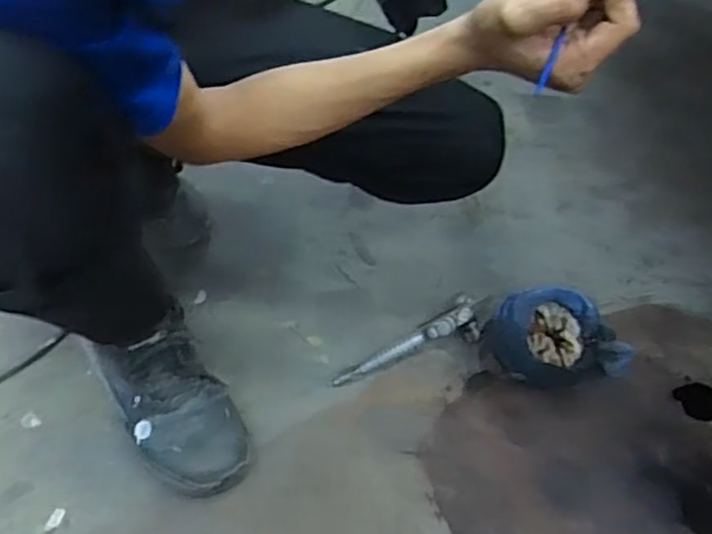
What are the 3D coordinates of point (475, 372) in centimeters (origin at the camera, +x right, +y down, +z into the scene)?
(14.2, 12.5, 84.2)

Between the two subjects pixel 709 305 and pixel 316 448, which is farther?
pixel 709 305

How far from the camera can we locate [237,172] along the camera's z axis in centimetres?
102.3

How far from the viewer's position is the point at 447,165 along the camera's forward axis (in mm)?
712

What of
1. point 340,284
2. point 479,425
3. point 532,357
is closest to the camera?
point 532,357

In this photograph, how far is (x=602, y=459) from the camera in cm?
78.8

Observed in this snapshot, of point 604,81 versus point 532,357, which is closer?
point 532,357

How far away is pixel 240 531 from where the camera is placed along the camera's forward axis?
0.69 m

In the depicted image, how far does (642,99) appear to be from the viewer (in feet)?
4.00

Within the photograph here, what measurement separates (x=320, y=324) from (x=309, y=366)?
6.1 cm

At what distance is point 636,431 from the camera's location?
2.646 ft

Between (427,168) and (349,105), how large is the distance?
0.19 m

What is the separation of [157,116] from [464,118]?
334 mm

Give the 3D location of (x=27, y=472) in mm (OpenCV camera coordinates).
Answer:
(-347, 216, 722)

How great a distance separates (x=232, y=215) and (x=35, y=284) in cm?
55.8

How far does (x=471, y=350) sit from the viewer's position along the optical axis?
0.85 meters

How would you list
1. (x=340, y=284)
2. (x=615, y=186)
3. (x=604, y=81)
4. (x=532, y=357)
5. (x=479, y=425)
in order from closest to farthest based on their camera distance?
1. (x=532, y=357)
2. (x=479, y=425)
3. (x=340, y=284)
4. (x=615, y=186)
5. (x=604, y=81)

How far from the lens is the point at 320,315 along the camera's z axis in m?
0.86

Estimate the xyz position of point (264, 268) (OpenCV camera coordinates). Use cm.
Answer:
(-11.9, 0.1, 88.9)

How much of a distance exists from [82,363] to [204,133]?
1.206 ft

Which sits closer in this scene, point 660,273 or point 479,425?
point 479,425

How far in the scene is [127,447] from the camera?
73.0cm

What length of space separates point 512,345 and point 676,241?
394 mm
